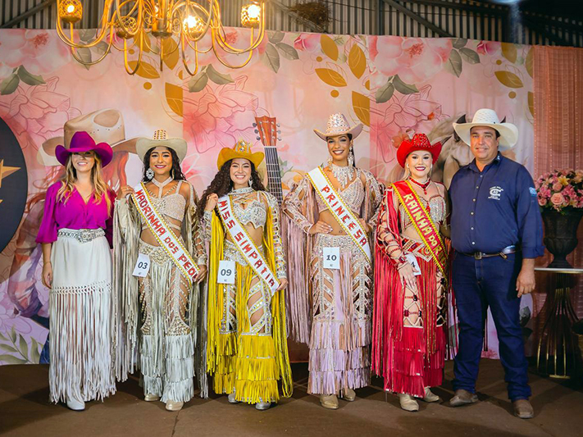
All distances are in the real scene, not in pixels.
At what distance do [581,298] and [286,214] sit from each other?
8.97 feet

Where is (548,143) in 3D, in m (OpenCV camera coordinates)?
(2.13, -0.62, 4.99)

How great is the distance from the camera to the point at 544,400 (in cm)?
378

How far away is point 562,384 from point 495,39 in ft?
9.94

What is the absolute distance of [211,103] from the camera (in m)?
4.81

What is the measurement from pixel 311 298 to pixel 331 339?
0.32m

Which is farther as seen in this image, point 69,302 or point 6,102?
point 6,102

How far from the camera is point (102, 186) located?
3.73m

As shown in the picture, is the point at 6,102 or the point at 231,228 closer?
the point at 231,228

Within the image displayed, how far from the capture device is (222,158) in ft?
12.4

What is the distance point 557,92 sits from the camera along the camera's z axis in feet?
16.4

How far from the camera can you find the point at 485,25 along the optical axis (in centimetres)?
543

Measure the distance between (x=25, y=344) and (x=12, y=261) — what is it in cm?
67

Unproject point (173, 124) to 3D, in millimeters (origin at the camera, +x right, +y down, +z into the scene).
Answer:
(-945, -755, 4781)

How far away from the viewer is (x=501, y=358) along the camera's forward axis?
140 inches

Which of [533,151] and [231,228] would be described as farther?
[533,151]

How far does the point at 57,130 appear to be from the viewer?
472 centimetres

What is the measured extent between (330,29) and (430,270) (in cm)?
259

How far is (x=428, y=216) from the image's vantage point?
3.64 m

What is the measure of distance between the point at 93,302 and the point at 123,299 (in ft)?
0.60

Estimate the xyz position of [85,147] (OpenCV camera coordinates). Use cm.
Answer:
(-125, -43, 361)
